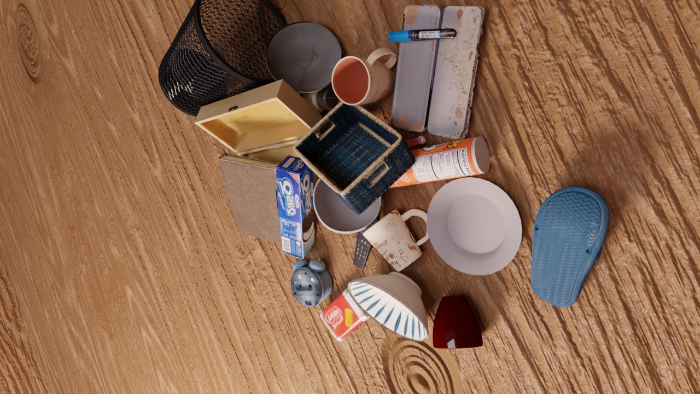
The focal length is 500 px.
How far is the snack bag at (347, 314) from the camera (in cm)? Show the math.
Opposite edges: (327, 328), (357, 303)
True size across the view ≈ 8.4 cm
Size in pixels = √((357 - 327)² + (328 - 303)²) = 39 px
Distance = focal length · true size / size in pixels = 500 · 8.4 / 39 = 107.7 cm
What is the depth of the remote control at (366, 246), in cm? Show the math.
Opposite edges: (373, 221), (362, 269)
True size across the view ≈ 10.1 cm
Size in pixels = √((373 - 362)² + (269 - 221)²) = 49 px
Distance = focal length · true size / size in pixels = 500 · 10.1 / 49 = 103.1 cm
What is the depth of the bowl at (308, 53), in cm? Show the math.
Opposite edges: (266, 56), (342, 56)
True size across the view ≈ 15.1 cm
Size in pixels = 342 - 266 = 76 px
Distance = focal length · true size / size in pixels = 500 · 15.1 / 76 = 99.3 cm
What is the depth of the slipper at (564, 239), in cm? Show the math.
Opposite edges: (583, 186), (545, 301)
True size across the view ≈ 18.7 cm
Size in pixels = √((583 - 545)² + (301 - 186)²) = 121 px
Distance = focal length · true size / size in pixels = 500 · 18.7 / 121 = 77.3 cm
